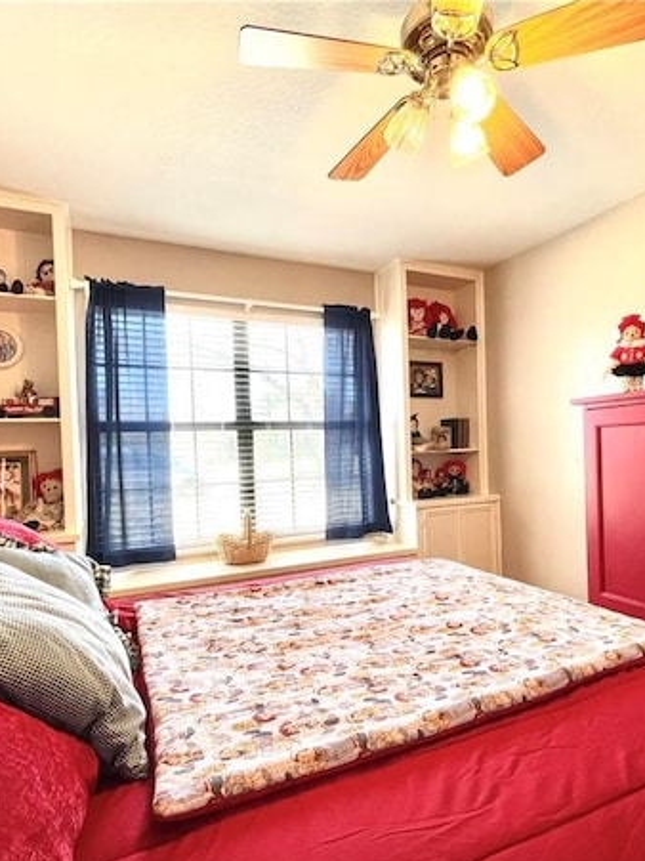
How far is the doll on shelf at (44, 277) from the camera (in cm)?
258.4
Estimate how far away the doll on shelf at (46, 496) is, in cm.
262.1
